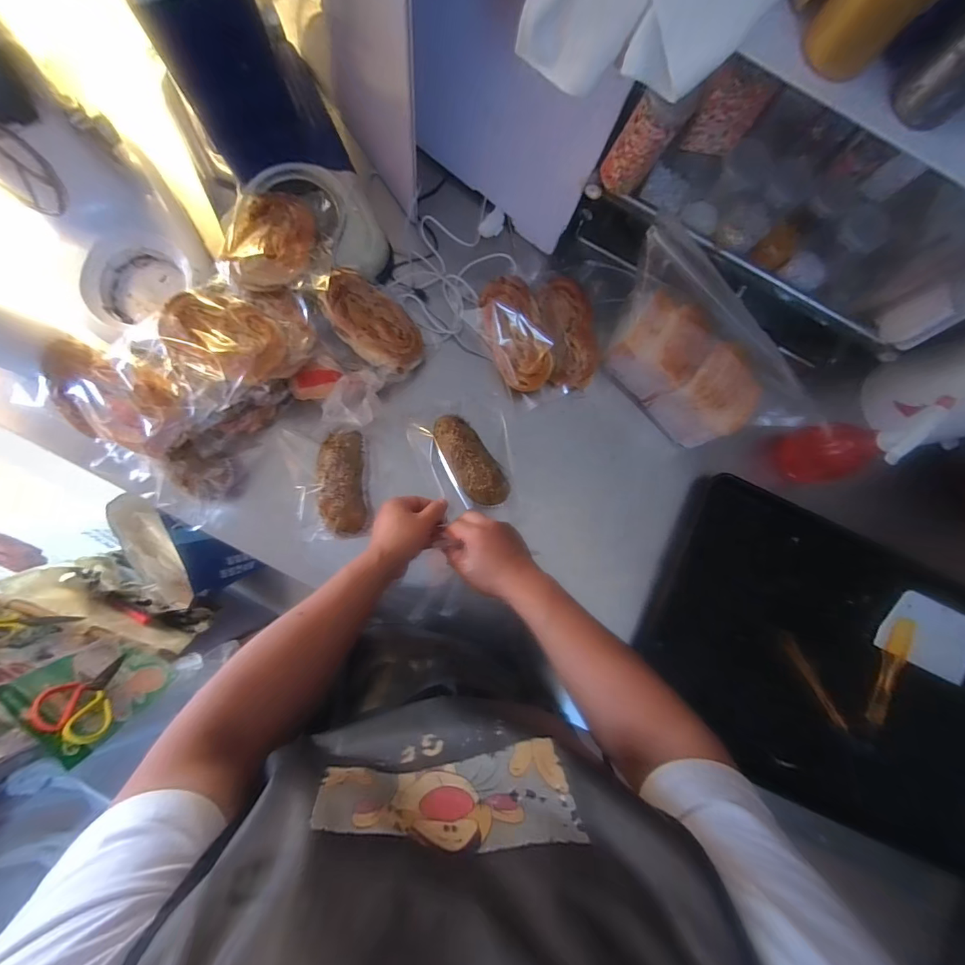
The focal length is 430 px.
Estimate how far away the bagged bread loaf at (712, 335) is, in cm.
59.6
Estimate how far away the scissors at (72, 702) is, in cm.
68.3
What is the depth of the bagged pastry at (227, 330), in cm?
54.5
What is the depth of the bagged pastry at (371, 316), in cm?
61.4
